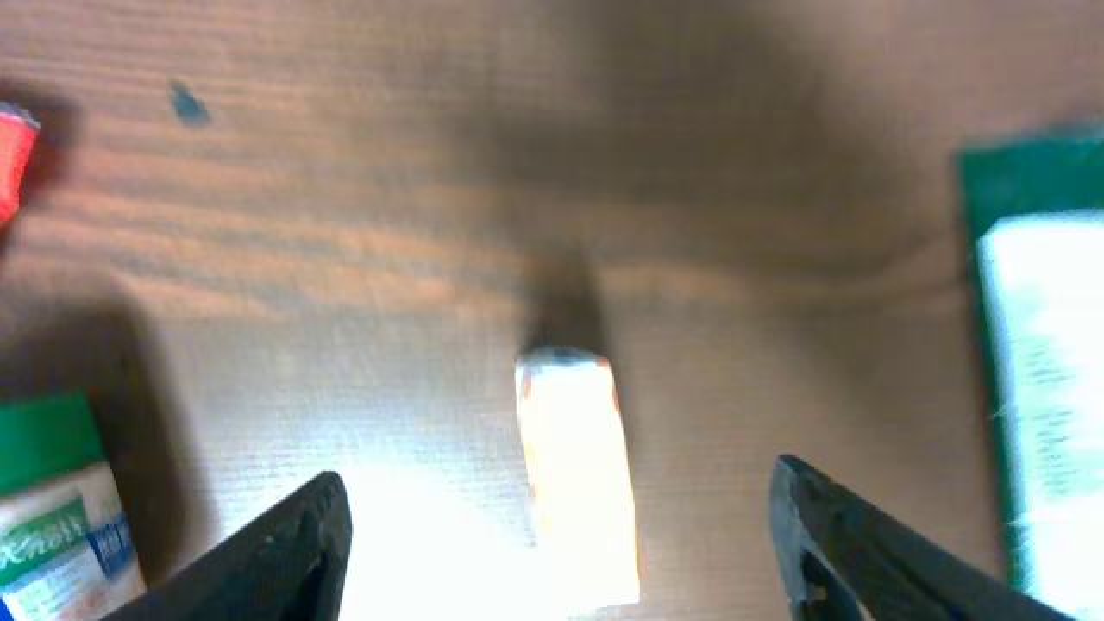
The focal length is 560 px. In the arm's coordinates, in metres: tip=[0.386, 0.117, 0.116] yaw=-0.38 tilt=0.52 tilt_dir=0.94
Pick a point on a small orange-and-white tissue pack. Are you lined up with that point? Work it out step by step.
Small orange-and-white tissue pack: pixel (570, 413)
Going straight down, the gripper lands at: (503, 422)
Gap right in the image ≈ 0.017 m
Gap up in the image ≈ 0.010 m
Image right, in the arm's axes = (cos(yaw), sin(yaw)) = (cos(-0.38), sin(-0.38)) = (0.929, -0.371)
Image up, in the arm's axes = (-sin(yaw), cos(yaw)) = (0.371, 0.929)
Move = gap right * image right + gap up * image up = 0.017 * (0.929, -0.371) + 0.010 * (0.371, 0.929) = (0.020, 0.003) m
Goal = tip + move = (0.386, 0.117) + (0.020, 0.003) = (0.406, 0.120) m
Distance to move = sqrt(0.020^2 + 0.003^2) = 0.02022 m
Lined up (within 0.02 m)? 0.02022 >= 0.02, so no
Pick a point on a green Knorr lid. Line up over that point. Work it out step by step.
Green Knorr lid: pixel (47, 425)
Going straight down, the gripper lands at: (503, 422)
Gap right in the image ≈ -0.138 m
Gap up in the image ≈ 0.005 m
Image right, in the arm's axes = (cos(yaw), sin(yaw)) = (cos(-0.38), sin(-0.38)) = (0.929, -0.371)
Image up, in the arm's axes = (-sin(yaw), cos(yaw)) = (0.371, 0.929)
Move = gap right * image right + gap up * image up = -0.138 * (0.929, -0.371) + 0.005 * (0.371, 0.929) = (-0.126, 0.056) m
Goal = tip + move = (0.386, 0.117) + (-0.126, 0.056) = (0.260, 0.173) m
Distance to move = sqrt((-0.126)^2 + 0.056^2) = 0.138 m
Already lined up (within 0.02 m)? 0.138 >= 0.02, so no
